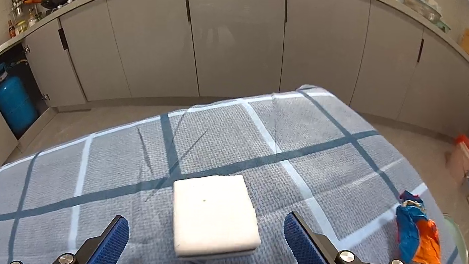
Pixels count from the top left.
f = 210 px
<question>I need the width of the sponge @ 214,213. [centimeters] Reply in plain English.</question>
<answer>For the sponge @ 214,213, the width is 5.6 centimeters.</answer>
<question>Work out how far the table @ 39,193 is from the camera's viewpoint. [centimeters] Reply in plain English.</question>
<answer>The table @ 39,193 lies at roughly 18.8 centimeters from the camera.</answer>
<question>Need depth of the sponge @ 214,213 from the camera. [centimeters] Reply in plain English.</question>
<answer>From the viewpoint of this photo, the sponge @ 214,213 is 13.4 centimeters away.</answer>
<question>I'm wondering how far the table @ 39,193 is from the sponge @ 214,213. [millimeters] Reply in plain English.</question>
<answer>The real-world distance between the sponge @ 214,213 and the table @ 39,193 is approximately 211 millimeters.</answer>
